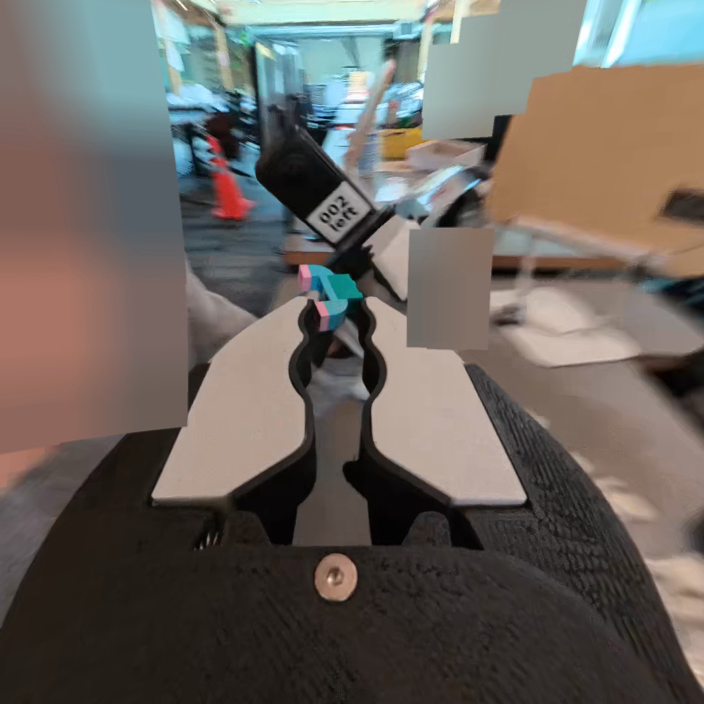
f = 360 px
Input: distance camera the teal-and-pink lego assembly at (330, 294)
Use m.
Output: ~0.136 m.
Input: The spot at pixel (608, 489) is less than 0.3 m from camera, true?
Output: No.
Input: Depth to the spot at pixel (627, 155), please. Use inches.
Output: ~19.1 in.
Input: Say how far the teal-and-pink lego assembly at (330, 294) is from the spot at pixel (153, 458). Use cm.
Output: ~8.3 cm.
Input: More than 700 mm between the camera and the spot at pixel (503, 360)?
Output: No.
